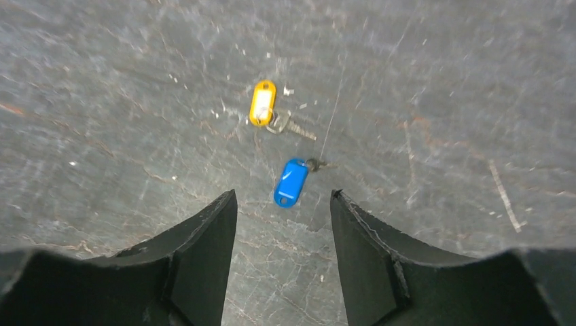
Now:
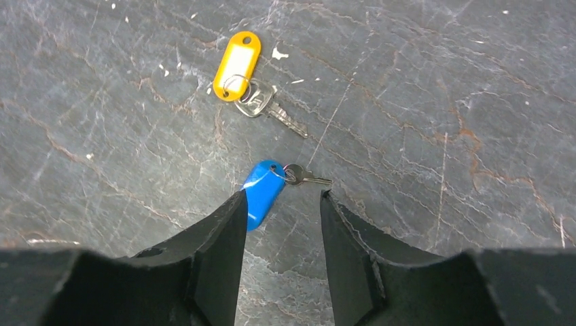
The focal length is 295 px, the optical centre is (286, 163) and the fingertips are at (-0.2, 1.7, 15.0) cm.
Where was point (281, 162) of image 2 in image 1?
[302, 158]
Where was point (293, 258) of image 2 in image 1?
[323, 220]
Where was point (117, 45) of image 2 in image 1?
[182, 103]
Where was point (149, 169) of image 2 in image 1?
[215, 179]
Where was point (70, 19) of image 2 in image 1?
[149, 93]
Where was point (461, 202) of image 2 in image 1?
[424, 163]
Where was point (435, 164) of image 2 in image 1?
[402, 142]
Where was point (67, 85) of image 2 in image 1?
[153, 134]
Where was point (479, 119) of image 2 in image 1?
[424, 109]
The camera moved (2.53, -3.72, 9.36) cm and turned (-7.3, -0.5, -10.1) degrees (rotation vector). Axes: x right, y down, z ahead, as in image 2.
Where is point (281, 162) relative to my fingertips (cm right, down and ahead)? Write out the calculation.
Match in image 1: (302, 158)
Lens distortion: small
Corrected for the turn = (302, 158) rotated by (7.3, 0.5, 10.1) degrees = (309, 123)
Parallax in y = 123 - 162 = -39 px
Pixels from centre = 123 - 163 = -40 px
Depth = (focal length * move down - pixels from centre * move ahead) / parallax = (295 * (-3.72) - (-40) * 9.36) / (-39) = (-1097.4 - (-374.4)) / (-39) = -723 / (-39) = 18.5 cm
Right of the camera = (x - centre x) * depth / focal length = (281 - 286) * 18.5 / 295 = -0.3 cm
Down from the camera = (y - centre y) * depth / focal length = (162 - 163) * 18.5 / 295 = -0.1 cm
From the fingertips = (right, down, depth) - fingertips = (-0.3, -0.1, 18.5) - (-0.2, 1.7, 15.0) = (-0.1, -1.8, 3.5) cm
Between the fingers? no
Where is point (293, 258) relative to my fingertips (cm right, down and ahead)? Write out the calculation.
Match in image 1: (323, 220)
Lens distortion: small
Corrected for the turn = (323, 220) rotated by (7.3, 0.5, 10.1) degrees = (318, 188)
Parallax in y = 188 - 258 = -70 px
Pixels from centre = 188 - 163 = 25 px
Depth = (focal length * move down - pixels from centre * move ahead) / parallax = (295 * (-3.72) - 25 * 9.36) / (-70) = (-1097.4 - 234) / (-70) = -1331.4 / (-70) = 19.0 cm
Right of the camera = (x - centre x) * depth / focal length = (293 - 286) * 19.0 / 295 = 0.5 cm
Down from the camera = (y - centre y) * depth / focal length = (258 - 163) * 19.0 / 295 = 6.1 cm
From the fingertips = (right, down, depth) - fingertips = (0.5, 6.1, 19.0) - (-0.2, 1.7, 15.0) = (0.7, 4.4, 4.0) cm
Between the fingers? no
